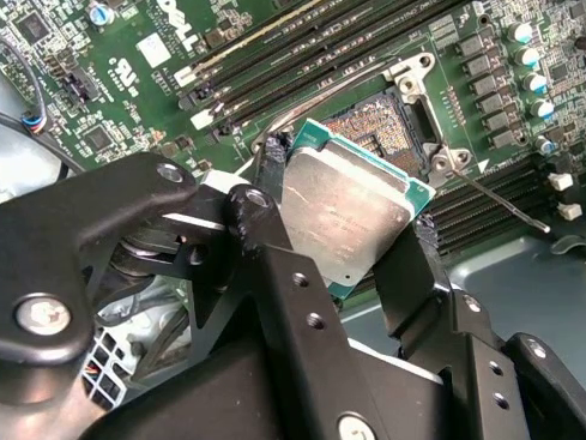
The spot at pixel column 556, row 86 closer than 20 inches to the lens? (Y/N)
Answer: Y
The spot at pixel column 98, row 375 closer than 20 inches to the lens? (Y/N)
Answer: Y
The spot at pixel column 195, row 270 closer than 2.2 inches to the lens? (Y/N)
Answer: N
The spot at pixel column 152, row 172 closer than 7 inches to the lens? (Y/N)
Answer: Y
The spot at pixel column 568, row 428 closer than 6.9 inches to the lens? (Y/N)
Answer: Y
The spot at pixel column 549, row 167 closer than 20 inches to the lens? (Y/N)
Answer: Y
